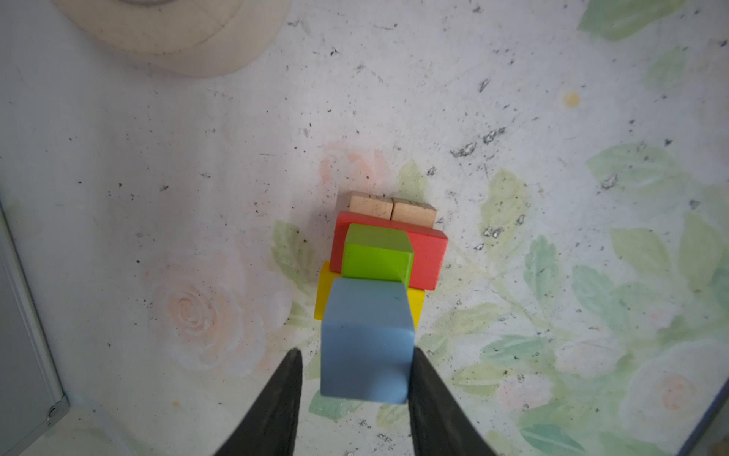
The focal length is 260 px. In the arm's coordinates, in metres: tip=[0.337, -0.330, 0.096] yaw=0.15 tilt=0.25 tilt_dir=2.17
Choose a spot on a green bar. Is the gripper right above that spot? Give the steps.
Green bar: at (377, 257)
Where the gripper would land: (353, 368)
Gap right in the image ≈ 0.008 m
Gap up in the image ≈ 0.032 m
Image right, in the arm's axes = (cos(yaw), sin(yaw)) = (cos(0.15), sin(0.15)) = (0.989, 0.149)
Image up, in the arm's axes = (-sin(yaw), cos(yaw)) = (-0.149, 0.989)
Move = gap right * image right + gap up * image up = 0.008 * (0.989, 0.149) + 0.032 * (-0.149, 0.989) = (0.003, 0.033) m
New position = tip + move = (0.337, -0.330) + (0.003, 0.033) = (0.340, -0.297) m
Length of the move = sqrt(0.003^2 + 0.033^2) = 0.033 m
Lined up (within 0.02 m)? 0.033 >= 0.02, so no
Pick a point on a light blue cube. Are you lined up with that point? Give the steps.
Light blue cube: at (366, 375)
Where the gripper would land: (353, 368)
Gap right in the image ≈ 0.005 m
Gap up in the image ≈ 0.004 m
Image right, in the arm's axes = (cos(yaw), sin(yaw)) = (cos(0.15), sin(0.15)) = (0.989, 0.149)
Image up, in the arm's axes = (-sin(yaw), cos(yaw)) = (-0.149, 0.989)
Move = gap right * image right + gap up * image up = 0.005 * (0.989, 0.149) + 0.004 * (-0.149, 0.989) = (0.004, 0.005) m
New position = tip + move = (0.337, -0.330) + (0.004, 0.005) = (0.341, -0.325) m
Length of the move = sqrt(0.004^2 + 0.005^2) = 0.006 m
Lined up (within 0.02 m)? 0.006 < 0.02, so yes
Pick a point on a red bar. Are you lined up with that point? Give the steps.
Red bar: at (428, 257)
Where the gripper would land: (353, 368)
Gap right in the image ≈ 0.035 m
Gap up in the image ≈ 0.021 m
Image right, in the arm's axes = (cos(yaw), sin(yaw)) = (cos(0.15), sin(0.15)) = (0.989, 0.149)
Image up, in the arm's axes = (-sin(yaw), cos(yaw)) = (-0.149, 0.989)
Move = gap right * image right + gap up * image up = 0.035 * (0.989, 0.149) + 0.021 * (-0.149, 0.989) = (0.031, 0.026) m
New position = tip + move = (0.337, -0.330) + (0.031, 0.026) = (0.368, -0.304) m
Length of the move = sqrt(0.031^2 + 0.026^2) = 0.040 m
Lined up (within 0.02 m)? 0.040 >= 0.02, so no
